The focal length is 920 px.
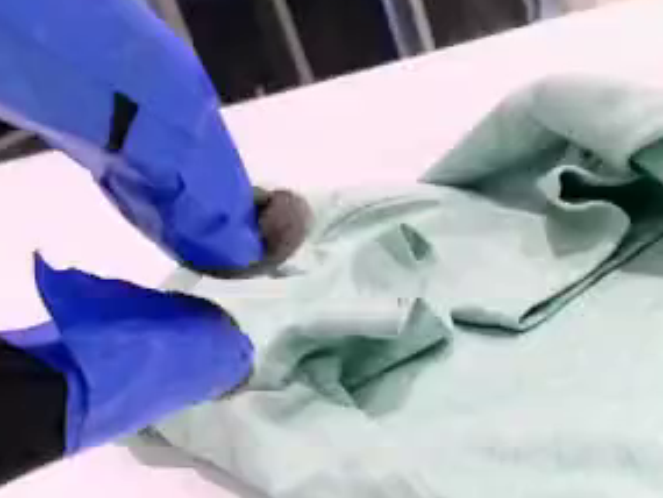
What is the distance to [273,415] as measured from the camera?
64mm

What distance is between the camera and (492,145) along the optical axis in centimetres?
8.3

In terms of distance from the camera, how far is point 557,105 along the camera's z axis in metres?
0.076

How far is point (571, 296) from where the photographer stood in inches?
2.71

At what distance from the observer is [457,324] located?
7.2 centimetres

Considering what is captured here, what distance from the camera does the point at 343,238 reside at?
0.085 metres

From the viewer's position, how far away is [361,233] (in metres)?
0.084

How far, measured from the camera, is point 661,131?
67 millimetres

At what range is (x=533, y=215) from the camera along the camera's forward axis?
78mm
